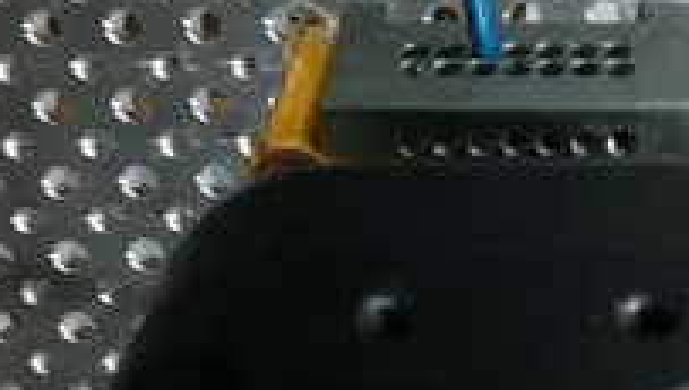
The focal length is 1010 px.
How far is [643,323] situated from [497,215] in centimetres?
1.6

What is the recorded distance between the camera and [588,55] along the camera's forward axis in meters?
0.122

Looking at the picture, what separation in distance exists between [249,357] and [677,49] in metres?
0.071

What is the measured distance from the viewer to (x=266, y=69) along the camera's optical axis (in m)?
0.260

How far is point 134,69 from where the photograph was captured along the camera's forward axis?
265 mm

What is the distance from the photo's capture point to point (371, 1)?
0.824ft

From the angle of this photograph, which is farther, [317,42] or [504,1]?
[504,1]

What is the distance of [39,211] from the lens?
0.919ft

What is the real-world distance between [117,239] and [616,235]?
213mm

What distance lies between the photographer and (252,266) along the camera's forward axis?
0.276 feet

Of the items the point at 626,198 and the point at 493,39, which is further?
the point at 493,39

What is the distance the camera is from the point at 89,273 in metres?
0.282

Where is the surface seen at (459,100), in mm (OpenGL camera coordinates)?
(13, 11, -115)

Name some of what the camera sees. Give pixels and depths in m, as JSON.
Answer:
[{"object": "connector", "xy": [514, 83], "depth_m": 0.117}]

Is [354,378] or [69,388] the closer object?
[354,378]

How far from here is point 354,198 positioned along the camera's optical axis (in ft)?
0.291

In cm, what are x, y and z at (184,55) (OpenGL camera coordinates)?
(-4.0, 3.5, -26.2)
